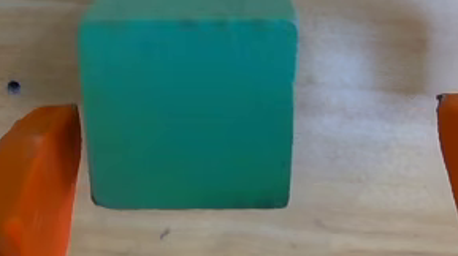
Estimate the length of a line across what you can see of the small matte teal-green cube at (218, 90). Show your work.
Actual size: about 3.9 cm
Endpoints: (83, 90), (293, 90)
Size in the image = 293 - 83 = 210 px
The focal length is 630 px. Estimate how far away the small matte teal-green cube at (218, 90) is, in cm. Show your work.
Depth = focal length * actual size / size in the image = 630 * 3.9 / 210 = 11.7 cm
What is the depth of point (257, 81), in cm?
11.6
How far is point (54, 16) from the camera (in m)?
0.153
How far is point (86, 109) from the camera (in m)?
0.118
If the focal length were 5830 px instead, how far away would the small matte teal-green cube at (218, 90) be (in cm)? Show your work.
Depth = focal length * actual size / size in the image = 5830 * 3.9 / 210 = 108.3 cm
